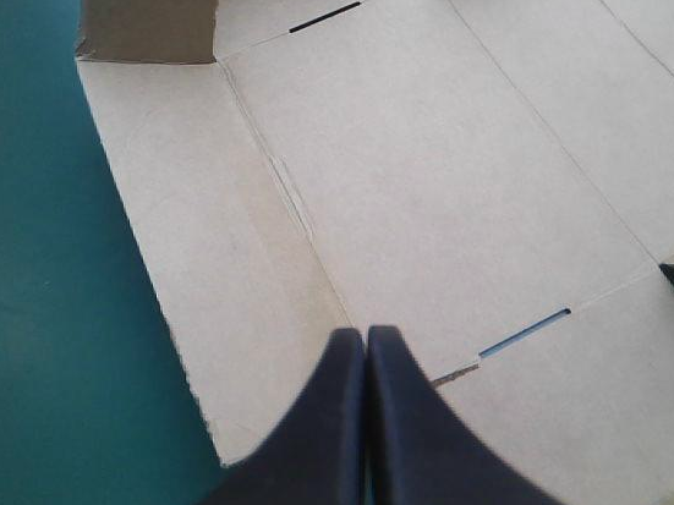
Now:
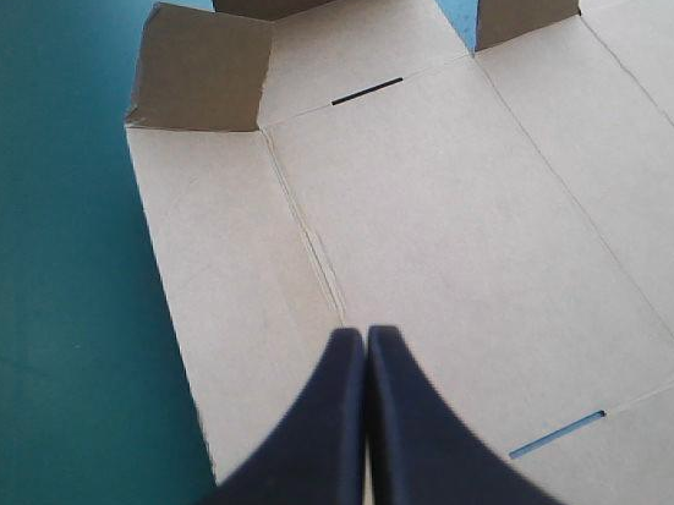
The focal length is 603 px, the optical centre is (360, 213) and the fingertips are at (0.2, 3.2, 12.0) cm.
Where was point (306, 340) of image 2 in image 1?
[276, 260]
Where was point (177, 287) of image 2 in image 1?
[142, 215]
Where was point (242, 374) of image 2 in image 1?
[213, 293]
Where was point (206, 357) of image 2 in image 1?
[175, 278]
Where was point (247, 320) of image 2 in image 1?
[215, 243]
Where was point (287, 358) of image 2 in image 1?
[257, 277]
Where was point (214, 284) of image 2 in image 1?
[179, 210]
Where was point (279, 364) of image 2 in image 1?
[250, 283]
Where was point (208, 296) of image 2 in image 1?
[174, 222]
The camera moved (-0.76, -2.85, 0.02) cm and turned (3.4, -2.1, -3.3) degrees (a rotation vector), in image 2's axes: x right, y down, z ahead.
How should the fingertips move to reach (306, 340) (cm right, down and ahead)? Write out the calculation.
Match in image 1: (276, 260)
Lens distortion: small
With the camera's turn undone = (276, 260) rotated by (-3.4, 2.1, 3.3) degrees = (294, 292)
Parallax in y = 292 - 340 = -48 px
Pixels from centre = 292 - 213 = 79 px
Depth = (focal length × move down - pixels from centre × move ahead) / parallax = (603 × (-2.85) - 79 × 0.02) / (-48) = (-1718.55 - 1.58) / (-48) = -1720.13 / (-48) = 35.8 cm
Right of the camera = (x - centre x) × depth / focal length = (306 - 360) × 35.8 / 603 = -3.2 cm
Down from the camera = (y - centre y) × depth / focal length = (340 - 213) × 35.8 / 603 = 7.5 cm
Offset = (right, down, depth) - fingertips = (-3.2, 7.5, 35.8) - (0.2, 3.2, 12.0) = (-3.4, 4.3, 23.8) cm
Between the fingers? no
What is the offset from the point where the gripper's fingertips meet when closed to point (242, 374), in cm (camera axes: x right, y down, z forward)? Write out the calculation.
Match in image 1: (213, 293)
Lens distortion: small
With the camera's turn undone = (213, 293) rotated by (-3.4, 2.1, 3.3) degrees = (230, 321)
Parallax in y = 321 - 374 = -53 px
Pixels from centre = 321 - 213 = 108 px
Depth = (focal length × move down - pixels from centre × move ahead) / parallax = (603 × (-2.85) - 108 × 0.02) / (-53) = (-1718.55 - 2.16) / (-53) = -1720.71 / (-53) = 32.5 cm
Right of the camera = (x - centre x) × depth / focal length = (242 - 360) × 32.5 / 603 = -6.4 cm
Down from the camera = (y - centre y) × depth / focal length = (374 - 213) × 32.5 / 603 = 8.7 cm
Offset = (right, down, depth) - fingertips = (-6.4, 8.7, 32.5) - (0.2, 3.2, 12.0) = (-6.6, 5.5, 20.5) cm
Between the fingers? no
